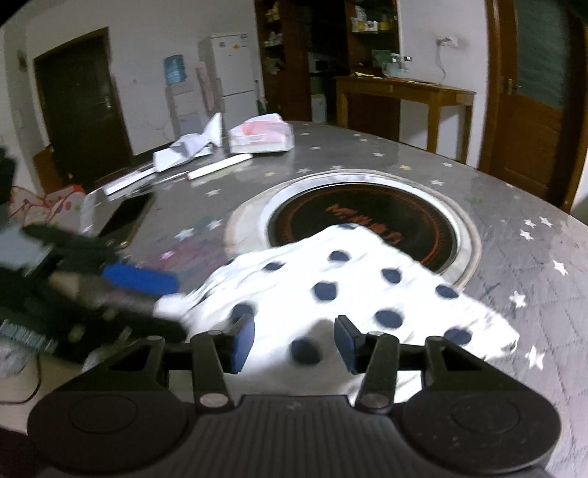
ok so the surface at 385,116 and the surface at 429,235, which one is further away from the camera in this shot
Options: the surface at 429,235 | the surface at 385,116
the surface at 385,116
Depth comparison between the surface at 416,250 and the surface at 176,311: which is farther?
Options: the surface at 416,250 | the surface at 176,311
the surface at 416,250
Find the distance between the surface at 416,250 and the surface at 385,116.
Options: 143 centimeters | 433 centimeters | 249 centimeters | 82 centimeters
249 centimeters
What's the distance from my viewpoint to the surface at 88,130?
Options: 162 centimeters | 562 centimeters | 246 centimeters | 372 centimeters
246 centimeters
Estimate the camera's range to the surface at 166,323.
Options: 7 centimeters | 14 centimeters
14 centimeters
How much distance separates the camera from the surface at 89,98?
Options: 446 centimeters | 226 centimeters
226 centimeters
